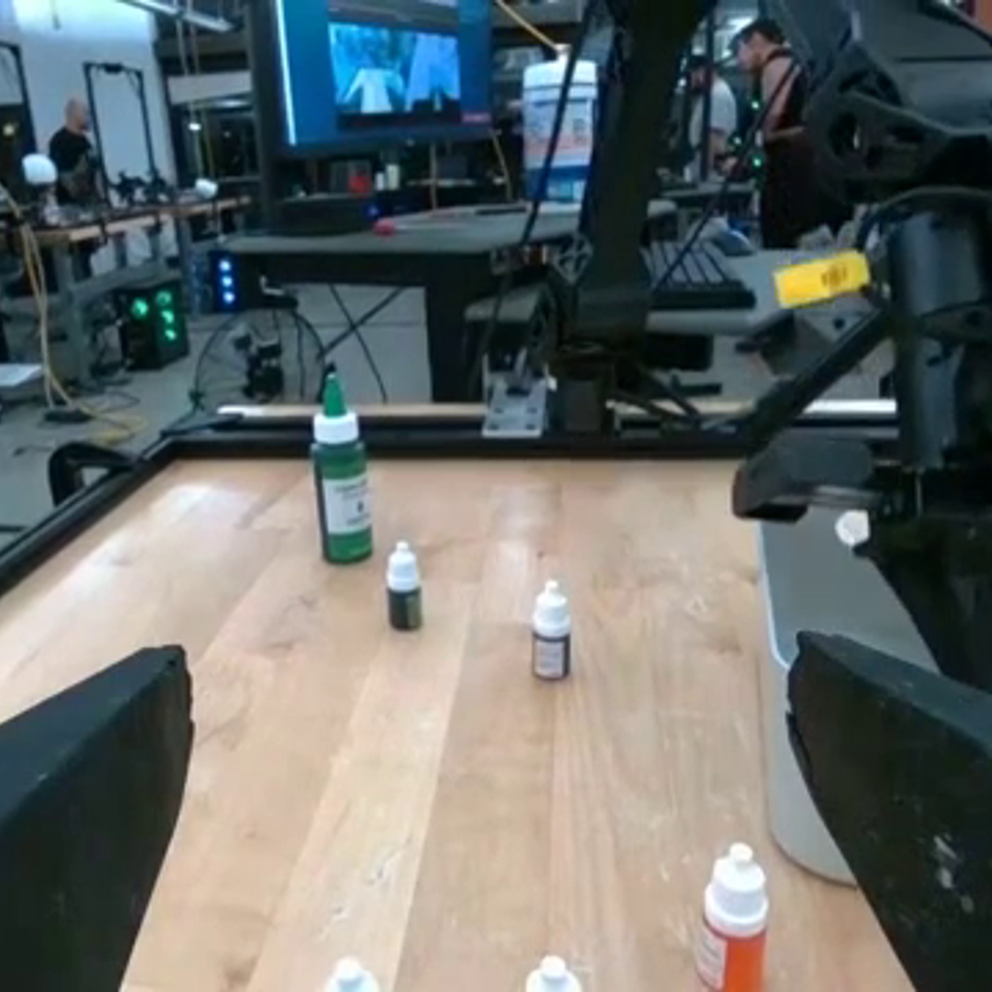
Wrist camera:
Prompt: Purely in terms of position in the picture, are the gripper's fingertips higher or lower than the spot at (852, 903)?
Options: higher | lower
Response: higher

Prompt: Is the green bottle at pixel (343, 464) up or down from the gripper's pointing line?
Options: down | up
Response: down

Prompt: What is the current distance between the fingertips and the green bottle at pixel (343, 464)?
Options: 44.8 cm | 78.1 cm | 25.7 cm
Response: 44.8 cm

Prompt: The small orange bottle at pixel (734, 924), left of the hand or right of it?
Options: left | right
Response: right

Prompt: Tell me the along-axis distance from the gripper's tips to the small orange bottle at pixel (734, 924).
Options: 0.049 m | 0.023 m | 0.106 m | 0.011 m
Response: 0.106 m

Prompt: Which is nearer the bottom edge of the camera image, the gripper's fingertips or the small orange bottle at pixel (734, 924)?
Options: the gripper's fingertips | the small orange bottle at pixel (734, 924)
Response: the small orange bottle at pixel (734, 924)

